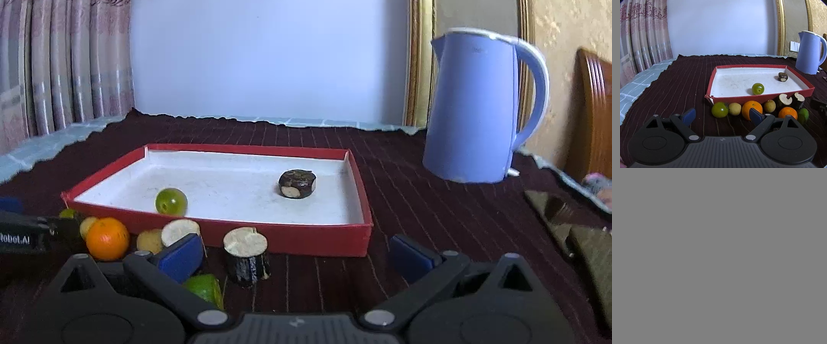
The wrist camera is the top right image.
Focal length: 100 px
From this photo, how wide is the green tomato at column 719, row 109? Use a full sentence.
The width across the green tomato at column 719, row 109 works out to 3.4 centimeters.
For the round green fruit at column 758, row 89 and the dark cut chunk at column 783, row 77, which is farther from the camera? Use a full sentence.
Measured from the camera, the farther of the round green fruit at column 758, row 89 and the dark cut chunk at column 783, row 77 is the dark cut chunk.
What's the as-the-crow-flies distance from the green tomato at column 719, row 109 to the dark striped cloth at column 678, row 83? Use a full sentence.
The distance of the green tomato at column 719, row 109 from the dark striped cloth at column 678, row 83 is about 22.4 centimeters.
